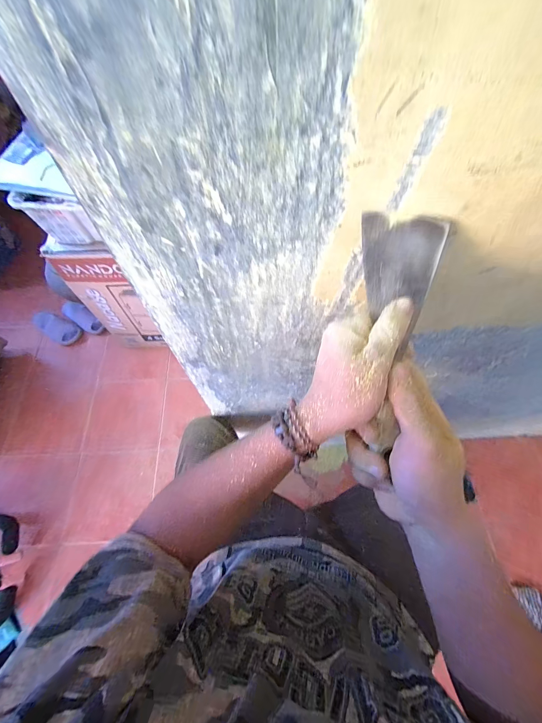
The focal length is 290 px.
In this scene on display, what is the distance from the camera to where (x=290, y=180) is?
0.186 meters

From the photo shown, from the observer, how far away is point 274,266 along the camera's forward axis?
0.830 feet

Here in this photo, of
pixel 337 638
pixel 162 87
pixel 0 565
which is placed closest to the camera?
pixel 162 87

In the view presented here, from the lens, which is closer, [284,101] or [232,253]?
[284,101]

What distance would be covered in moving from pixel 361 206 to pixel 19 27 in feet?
0.635

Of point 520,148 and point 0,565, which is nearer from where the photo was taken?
point 520,148

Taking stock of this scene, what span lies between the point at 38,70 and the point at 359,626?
1.560ft

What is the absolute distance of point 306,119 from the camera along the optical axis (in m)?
0.156

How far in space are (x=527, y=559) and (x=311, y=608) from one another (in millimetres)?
1208

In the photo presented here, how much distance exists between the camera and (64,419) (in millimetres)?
1209

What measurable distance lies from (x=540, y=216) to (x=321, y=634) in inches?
15.99

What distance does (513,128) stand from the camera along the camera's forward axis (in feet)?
0.545

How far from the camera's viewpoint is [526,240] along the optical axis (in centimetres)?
24.3

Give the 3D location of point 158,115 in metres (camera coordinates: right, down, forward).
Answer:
(-0.060, -0.130, 0.150)

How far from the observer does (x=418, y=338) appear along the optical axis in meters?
0.391

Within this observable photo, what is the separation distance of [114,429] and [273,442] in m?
1.181

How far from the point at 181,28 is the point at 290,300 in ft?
0.662

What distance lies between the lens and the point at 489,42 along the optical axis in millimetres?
133

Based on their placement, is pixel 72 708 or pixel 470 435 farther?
pixel 470 435

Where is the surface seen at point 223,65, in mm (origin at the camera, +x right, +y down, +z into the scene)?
(-22, -140, 134)

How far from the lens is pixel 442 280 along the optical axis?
280 mm

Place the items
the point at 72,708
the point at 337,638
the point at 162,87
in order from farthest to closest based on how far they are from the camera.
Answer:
1. the point at 337,638
2. the point at 72,708
3. the point at 162,87

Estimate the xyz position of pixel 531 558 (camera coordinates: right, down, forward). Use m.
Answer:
(0.917, 0.691, 1.036)
